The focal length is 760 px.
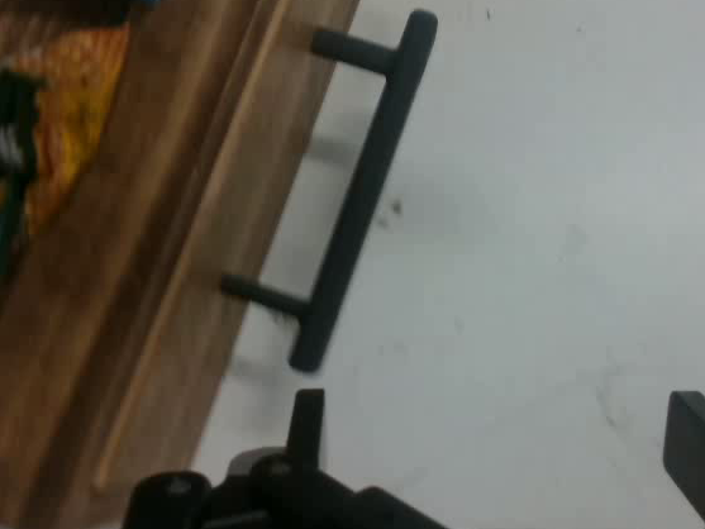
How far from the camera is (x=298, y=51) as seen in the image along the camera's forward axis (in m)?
0.352

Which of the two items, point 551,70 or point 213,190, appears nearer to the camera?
point 213,190

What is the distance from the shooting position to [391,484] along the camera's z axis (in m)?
0.392

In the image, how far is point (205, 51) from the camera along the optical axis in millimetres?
296

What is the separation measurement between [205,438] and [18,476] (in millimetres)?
133

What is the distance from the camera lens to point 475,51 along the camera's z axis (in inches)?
17.10

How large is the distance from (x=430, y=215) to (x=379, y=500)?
12.38 inches

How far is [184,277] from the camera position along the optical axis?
296 mm

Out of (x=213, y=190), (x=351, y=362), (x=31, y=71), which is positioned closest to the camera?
(x=31, y=71)

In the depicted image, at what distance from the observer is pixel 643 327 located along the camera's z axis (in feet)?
1.307

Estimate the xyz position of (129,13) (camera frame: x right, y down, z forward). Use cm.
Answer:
(-8.5, -9.7, 29.9)

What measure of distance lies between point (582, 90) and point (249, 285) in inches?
8.52

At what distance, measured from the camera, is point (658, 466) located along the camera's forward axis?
38.5cm

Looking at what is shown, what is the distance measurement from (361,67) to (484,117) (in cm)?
9.0

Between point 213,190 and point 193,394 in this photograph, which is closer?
point 213,190

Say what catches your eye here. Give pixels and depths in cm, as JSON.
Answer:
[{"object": "handle", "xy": [361, 187], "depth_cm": 35.7}]

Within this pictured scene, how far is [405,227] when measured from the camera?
0.418m

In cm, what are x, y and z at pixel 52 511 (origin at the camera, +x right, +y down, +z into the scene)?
(-10.6, 8.8, 27.4)
